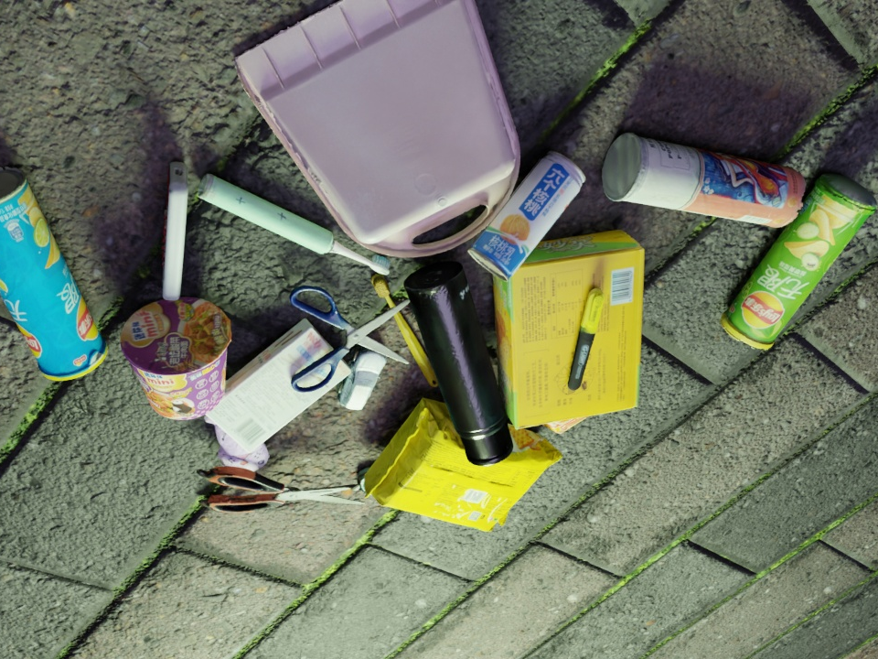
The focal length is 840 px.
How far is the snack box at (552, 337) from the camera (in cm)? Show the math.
Opposite edges: (568, 236), (568, 422)
Real span across the line of sight ≈ 21.5 cm
Apparent span = 422 - 236 = 186 px
Depth = focal length · real span / apparent span = 840 · 21.5 / 186 = 97.1 cm
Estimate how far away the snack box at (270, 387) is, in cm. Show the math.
Opposite edges: (221, 429), (329, 343)
Real span across the line of sight ≈ 16.0 cm
Apparent span = √((329 - 221)² + (429 - 343)²) = 138 px
Depth = focal length · real span / apparent span = 840 · 16.0 / 138 = 97.4 cm
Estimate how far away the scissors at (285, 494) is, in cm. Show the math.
Opposite edges: (206, 478), (360, 478)
Real span across the line of sight ≈ 19.7 cm
Apparent span = 360 - 206 = 154 px
Depth = focal length · real span / apparent span = 840 · 19.7 / 154 = 107.5 cm
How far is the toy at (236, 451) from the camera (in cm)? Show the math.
Opposite edges: (216, 437), (269, 457)
Real span across the line of sight ≈ 7.0 cm
Apparent span = √((269 - 216)² + (457 - 437)²) = 57 px
Depth = focal length · real span / apparent span = 840 · 7.0 / 57 = 103.2 cm
